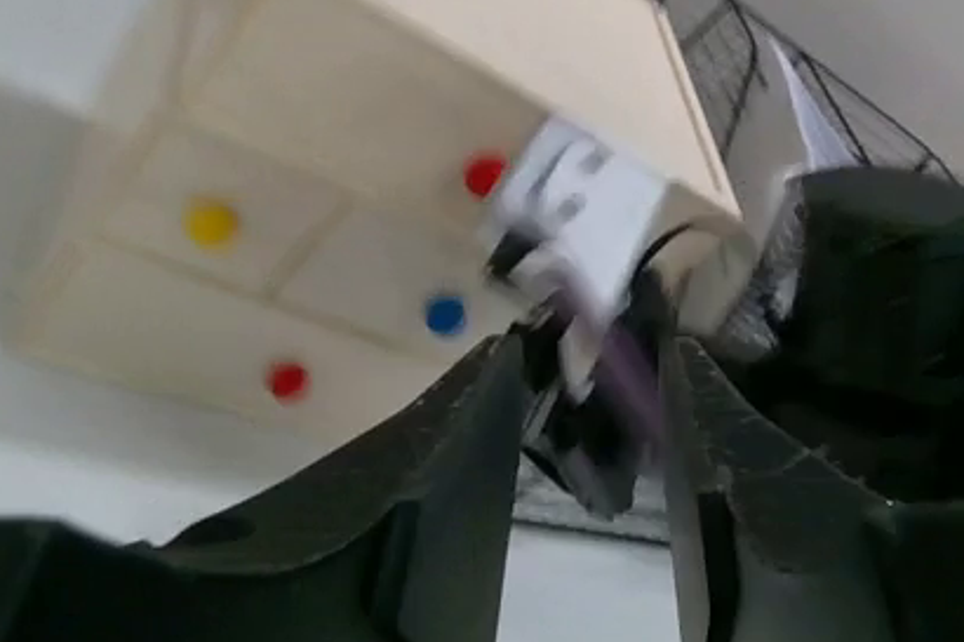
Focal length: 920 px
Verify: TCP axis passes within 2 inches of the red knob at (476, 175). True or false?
false
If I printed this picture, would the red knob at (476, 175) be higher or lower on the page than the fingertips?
higher
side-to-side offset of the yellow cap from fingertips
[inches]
left 6.0 inches
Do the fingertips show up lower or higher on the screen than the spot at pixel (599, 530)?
higher
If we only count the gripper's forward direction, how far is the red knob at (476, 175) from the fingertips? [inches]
6.9 inches
